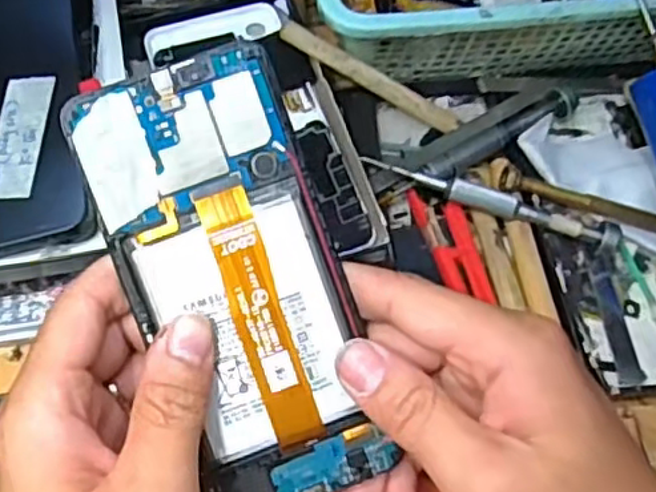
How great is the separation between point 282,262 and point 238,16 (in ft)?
0.673

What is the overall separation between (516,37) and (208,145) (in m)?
0.207

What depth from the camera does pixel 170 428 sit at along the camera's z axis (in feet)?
0.783

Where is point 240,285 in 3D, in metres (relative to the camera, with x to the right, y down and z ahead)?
(-0.031, 0.013, 0.263)

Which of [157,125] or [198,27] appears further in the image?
[198,27]

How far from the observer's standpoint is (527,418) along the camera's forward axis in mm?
243

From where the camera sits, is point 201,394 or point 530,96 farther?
point 530,96

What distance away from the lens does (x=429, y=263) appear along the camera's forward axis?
14.57 inches

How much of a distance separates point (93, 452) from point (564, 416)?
0.144m

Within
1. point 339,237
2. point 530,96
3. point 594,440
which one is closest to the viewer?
point 594,440

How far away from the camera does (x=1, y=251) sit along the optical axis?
12.73 inches

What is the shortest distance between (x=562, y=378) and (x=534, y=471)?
3.0cm

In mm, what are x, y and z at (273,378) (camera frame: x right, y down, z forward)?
(-19, 46, 268)

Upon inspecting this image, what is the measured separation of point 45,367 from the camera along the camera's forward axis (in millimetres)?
237

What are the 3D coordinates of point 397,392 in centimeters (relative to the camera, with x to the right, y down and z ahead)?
(2.2, 4.8, 25.8)

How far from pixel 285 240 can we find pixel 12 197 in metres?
0.144

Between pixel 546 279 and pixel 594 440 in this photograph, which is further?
pixel 546 279

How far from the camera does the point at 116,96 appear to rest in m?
0.248

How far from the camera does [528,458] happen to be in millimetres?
237

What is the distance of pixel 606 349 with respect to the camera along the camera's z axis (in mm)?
363

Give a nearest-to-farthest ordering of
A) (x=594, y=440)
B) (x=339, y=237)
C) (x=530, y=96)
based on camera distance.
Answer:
1. (x=594, y=440)
2. (x=339, y=237)
3. (x=530, y=96)

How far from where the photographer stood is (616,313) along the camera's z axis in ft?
1.214
